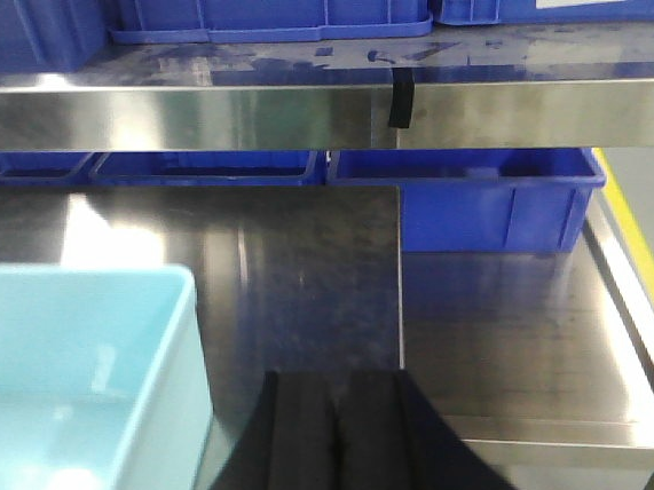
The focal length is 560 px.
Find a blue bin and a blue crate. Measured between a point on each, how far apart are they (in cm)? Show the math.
Blue bin: at (149, 22), depth: about 63.2 cm
Blue crate: at (467, 199), depth: about 103.0 cm
Offset across the image: about 47.6 cm
Depth offset = 103.0 - 63.2 = 39.8 cm
Distance = sqrt(offset across the image^2 + depth offset^2) = sqrt(47.6^2 + 39.8^2) = 62.0 cm
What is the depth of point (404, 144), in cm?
49.4
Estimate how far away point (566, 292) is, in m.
1.01
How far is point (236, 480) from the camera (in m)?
0.08
